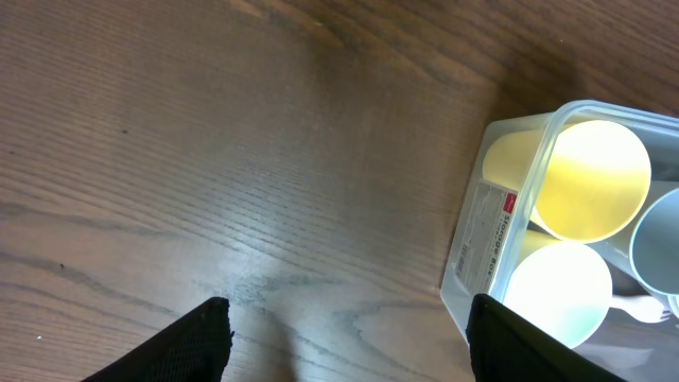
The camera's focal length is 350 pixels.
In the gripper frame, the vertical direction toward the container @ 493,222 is down.
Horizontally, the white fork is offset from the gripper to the right.
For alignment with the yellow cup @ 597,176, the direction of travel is right.
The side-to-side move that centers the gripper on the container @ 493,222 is 10.1 centimetres to the right.
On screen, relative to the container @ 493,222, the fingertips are lower.
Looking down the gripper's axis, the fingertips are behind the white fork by 17.0 centimetres.
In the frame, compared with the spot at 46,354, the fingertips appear higher.
